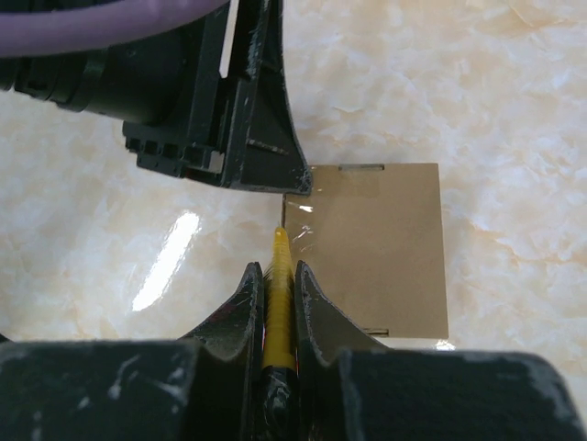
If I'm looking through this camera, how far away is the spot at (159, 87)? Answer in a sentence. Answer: It's roughly 0.150 m from the lens.
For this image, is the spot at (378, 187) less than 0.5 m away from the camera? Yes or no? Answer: yes
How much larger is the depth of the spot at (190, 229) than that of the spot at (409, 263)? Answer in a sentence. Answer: It's 0.083 m farther away.
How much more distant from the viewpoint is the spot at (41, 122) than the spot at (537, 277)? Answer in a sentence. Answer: The gap is 0.070 m.
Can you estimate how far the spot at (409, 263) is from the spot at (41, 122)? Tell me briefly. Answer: 0.357 m
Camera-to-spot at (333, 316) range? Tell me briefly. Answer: 0.093 m.
